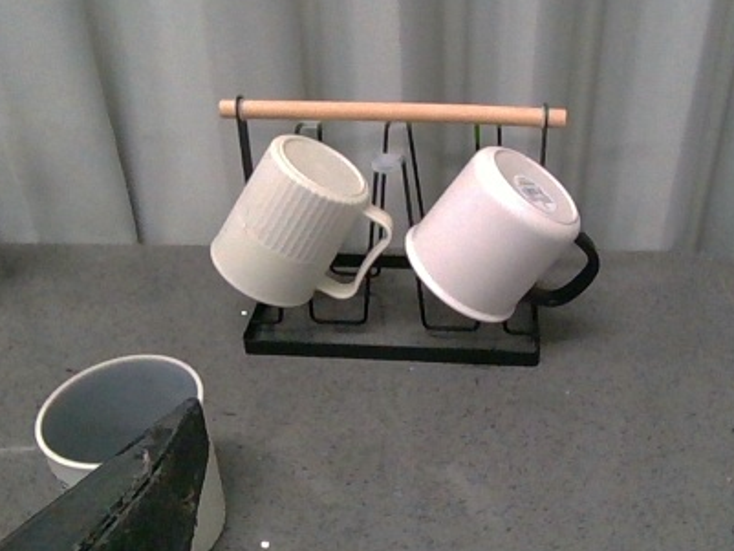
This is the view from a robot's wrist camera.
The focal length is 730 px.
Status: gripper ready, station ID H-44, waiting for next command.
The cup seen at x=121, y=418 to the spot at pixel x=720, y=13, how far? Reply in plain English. The 3D distance between the cup seen at x=121, y=418 and the spot at pixel x=720, y=13 comes to 54.0cm.
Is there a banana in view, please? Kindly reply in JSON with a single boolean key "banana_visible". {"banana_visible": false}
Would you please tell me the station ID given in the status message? H-44
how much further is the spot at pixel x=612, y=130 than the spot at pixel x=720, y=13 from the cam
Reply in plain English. Measured from the camera, the spot at pixel x=612, y=130 sits behind the spot at pixel x=720, y=13 by 9.0cm.
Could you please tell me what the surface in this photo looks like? A grey, speckled surface
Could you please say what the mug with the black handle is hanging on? A black wire rack
